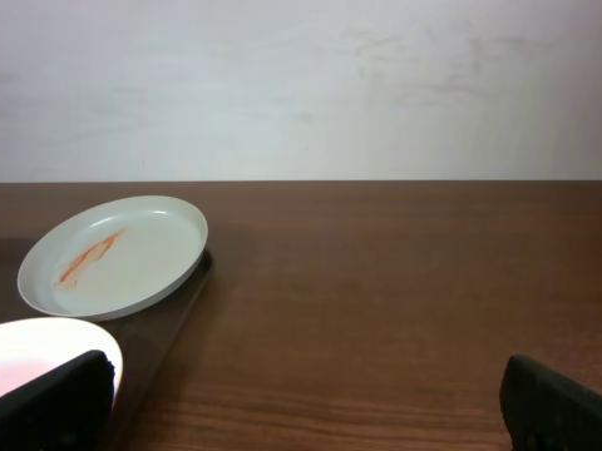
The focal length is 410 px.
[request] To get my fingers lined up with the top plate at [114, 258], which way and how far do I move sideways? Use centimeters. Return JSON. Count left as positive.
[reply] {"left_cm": 20.7}
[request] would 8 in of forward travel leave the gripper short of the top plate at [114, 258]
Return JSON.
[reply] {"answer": true}
